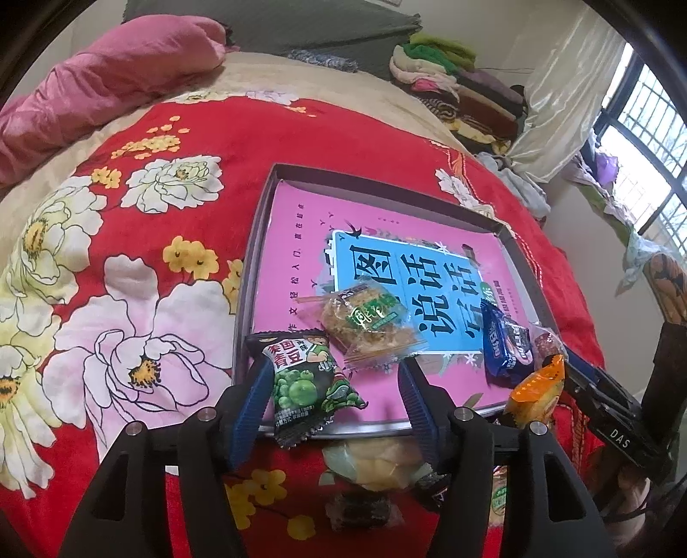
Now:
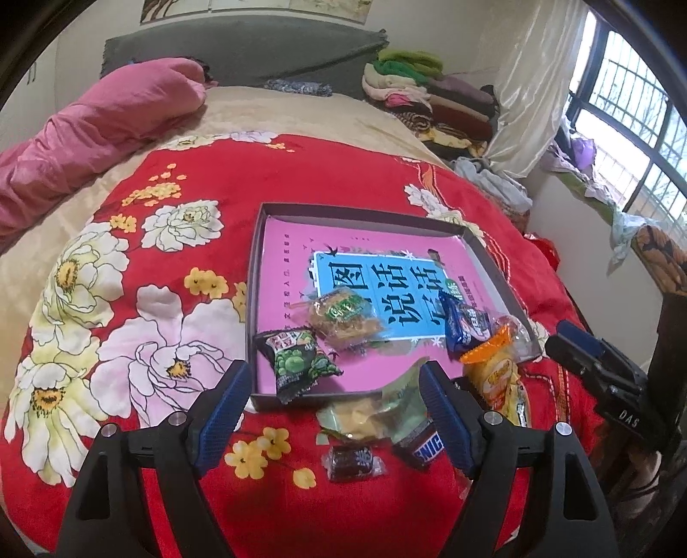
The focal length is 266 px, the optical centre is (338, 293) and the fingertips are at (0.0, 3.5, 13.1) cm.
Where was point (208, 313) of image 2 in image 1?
[190, 298]
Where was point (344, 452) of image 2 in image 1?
[357, 503]
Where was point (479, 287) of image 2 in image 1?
[514, 296]
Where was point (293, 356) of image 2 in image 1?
[301, 379]
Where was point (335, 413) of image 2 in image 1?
[351, 458]
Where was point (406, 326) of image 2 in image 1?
[439, 337]
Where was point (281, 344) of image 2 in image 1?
[285, 358]
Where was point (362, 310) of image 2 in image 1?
[396, 316]
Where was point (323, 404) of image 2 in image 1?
[335, 441]
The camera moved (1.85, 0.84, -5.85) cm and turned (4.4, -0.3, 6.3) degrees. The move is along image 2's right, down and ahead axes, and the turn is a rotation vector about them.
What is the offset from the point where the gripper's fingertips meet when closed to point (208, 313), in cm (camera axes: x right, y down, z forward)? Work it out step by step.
Same point in image 1: (190, 298)
Lens distortion: significant, but it mostly cancels in the depth
Without the rotation = (190, 298) rotated by (-4.4, 0.3, -6.3) degrees = (193, 335)
Shift in y = 335 - 313 = 22 px
Pixels from centre = 335 - 293 = 42 px
Depth = (focal length × move down - pixels from centre × move ahead) / shift = (266 × 0.84 - 42 × (-5.85)) / 22 = (223.44 - (-245.7)) / 22 = 469.14 / 22 = 21.3 cm
Right of the camera ≈ -11.4 cm
Down from the camera ≈ 1.7 cm
Offset = (right, down, depth) - fingertips = (-11.4, 1.7, 21.3) - (0.0, 3.5, 13.1) = (-11.4, -1.8, 8.2) cm
Between the fingers? no
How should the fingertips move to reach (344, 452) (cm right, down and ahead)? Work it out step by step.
Same point in image 1: (357, 503)
Lens distortion: too large to triangulate
Estimated depth ≈ 15.7 cm
Right of the camera ≈ 0.4 cm
Down from the camera ≈ 10.8 cm
Offset = (right, down, depth) - fingertips = (0.4, 10.8, 15.7) - (0.0, 3.5, 13.1) = (0.4, 7.3, 2.6) cm
Between the fingers? no
